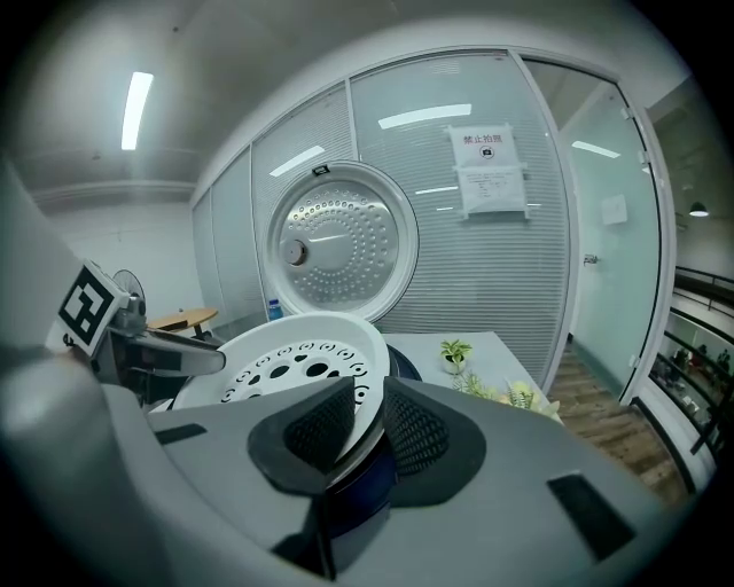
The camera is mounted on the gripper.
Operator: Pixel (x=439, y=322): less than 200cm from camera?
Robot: Yes
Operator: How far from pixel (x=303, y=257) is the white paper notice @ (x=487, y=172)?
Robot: 92.5cm
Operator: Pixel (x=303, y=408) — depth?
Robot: 6.6cm
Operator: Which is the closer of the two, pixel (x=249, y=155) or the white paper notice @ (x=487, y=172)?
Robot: The white paper notice @ (x=487, y=172)
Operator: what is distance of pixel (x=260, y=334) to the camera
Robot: 19.4cm
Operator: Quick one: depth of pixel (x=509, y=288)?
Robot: 71.7cm
